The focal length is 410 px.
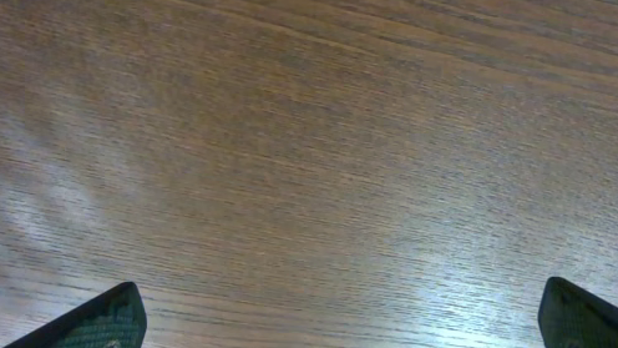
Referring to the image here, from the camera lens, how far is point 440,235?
185 millimetres

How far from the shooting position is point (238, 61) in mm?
160

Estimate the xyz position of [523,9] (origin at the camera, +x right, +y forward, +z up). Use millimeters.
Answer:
(79, 140, 61)

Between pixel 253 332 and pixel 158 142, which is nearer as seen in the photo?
pixel 158 142

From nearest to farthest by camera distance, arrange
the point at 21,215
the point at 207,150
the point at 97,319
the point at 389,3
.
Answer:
the point at 97,319, the point at 389,3, the point at 207,150, the point at 21,215

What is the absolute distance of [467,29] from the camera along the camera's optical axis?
145 mm

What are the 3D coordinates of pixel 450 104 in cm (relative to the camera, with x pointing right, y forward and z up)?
(5.7, 15.8, 2.8)

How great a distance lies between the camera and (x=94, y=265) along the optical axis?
0.692 ft

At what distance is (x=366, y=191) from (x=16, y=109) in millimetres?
152

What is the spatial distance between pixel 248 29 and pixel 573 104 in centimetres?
13.2

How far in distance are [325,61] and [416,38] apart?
0.036 m

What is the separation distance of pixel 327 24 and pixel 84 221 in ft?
0.478

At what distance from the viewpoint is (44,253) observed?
21.1cm

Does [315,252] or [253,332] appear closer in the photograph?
[315,252]

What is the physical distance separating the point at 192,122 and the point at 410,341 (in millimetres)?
157

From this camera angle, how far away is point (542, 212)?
175 millimetres

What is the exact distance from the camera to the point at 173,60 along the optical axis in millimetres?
162

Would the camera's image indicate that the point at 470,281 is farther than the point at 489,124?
Yes

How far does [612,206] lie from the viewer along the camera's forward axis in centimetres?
17.0

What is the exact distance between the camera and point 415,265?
0.635 ft

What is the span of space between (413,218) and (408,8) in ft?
0.298

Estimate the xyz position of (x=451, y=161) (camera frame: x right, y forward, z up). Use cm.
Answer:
(6.1, 16.9, 0.5)

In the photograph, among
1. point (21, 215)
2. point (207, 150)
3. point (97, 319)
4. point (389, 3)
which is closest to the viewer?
point (97, 319)
